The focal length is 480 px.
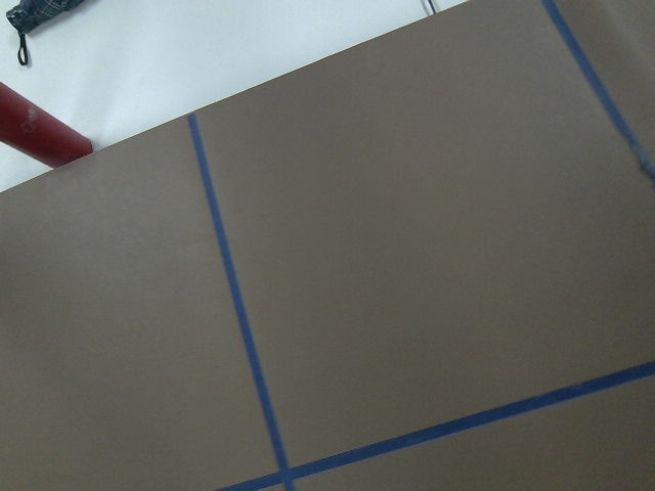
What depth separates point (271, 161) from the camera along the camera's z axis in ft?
1.673

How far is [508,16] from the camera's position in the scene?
1.611 feet

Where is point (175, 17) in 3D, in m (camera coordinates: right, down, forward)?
(-0.211, -0.319, 0.657)

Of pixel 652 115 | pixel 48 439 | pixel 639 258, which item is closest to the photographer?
pixel 639 258

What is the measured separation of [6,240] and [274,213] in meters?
0.333

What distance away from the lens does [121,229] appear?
0.531 m

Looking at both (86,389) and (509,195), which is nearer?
(509,195)

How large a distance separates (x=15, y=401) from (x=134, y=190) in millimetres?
259

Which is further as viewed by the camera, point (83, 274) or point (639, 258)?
point (83, 274)

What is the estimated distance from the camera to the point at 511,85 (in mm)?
472

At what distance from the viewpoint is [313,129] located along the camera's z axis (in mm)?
508

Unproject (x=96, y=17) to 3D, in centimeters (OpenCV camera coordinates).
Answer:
(-33.8, -33.7, 69.2)

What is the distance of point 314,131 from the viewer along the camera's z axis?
50.7 centimetres

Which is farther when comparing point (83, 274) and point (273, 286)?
point (83, 274)

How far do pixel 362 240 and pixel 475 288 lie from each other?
0.114 m

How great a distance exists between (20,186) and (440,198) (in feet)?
1.626

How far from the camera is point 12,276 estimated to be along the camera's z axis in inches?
21.55

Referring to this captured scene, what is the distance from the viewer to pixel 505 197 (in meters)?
0.446

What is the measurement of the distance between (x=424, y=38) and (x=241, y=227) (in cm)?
28.0

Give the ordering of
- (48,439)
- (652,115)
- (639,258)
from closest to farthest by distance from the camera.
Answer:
(639,258) → (652,115) → (48,439)

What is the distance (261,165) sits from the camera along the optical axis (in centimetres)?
51.1

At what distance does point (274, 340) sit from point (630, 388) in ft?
1.011

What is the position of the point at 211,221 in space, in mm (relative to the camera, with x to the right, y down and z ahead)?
(-125, -29, 508)
